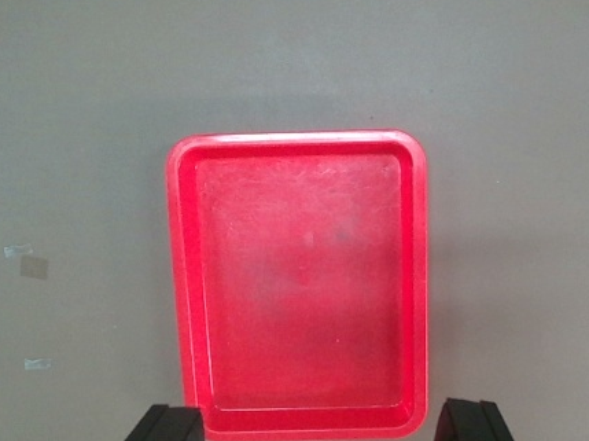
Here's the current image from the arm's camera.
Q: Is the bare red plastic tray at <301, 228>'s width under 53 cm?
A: yes
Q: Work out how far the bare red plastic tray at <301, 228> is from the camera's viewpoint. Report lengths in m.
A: around 0.574 m
